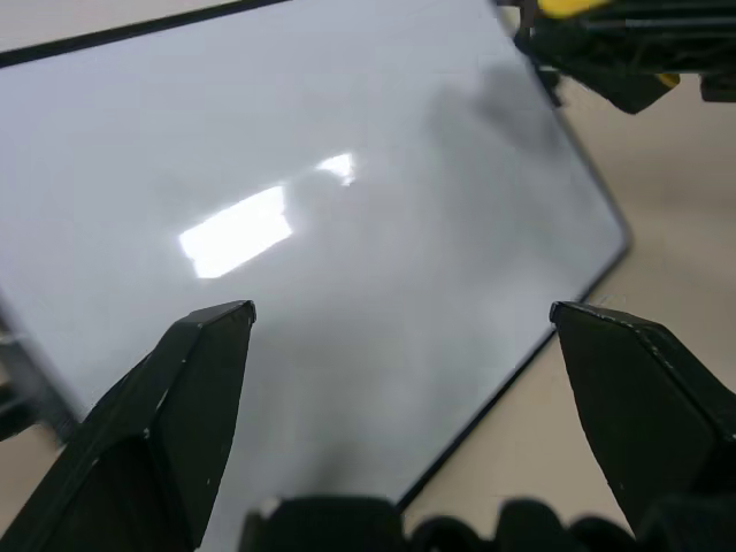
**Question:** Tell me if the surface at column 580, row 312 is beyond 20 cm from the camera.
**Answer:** No.

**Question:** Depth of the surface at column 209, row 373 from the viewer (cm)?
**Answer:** 7.6 cm.

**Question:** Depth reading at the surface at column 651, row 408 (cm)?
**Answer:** 7.0 cm.

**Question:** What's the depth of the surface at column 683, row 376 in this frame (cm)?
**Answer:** 6.6 cm.

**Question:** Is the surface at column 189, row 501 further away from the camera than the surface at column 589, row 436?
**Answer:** No.

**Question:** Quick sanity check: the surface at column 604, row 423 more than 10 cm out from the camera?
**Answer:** No.

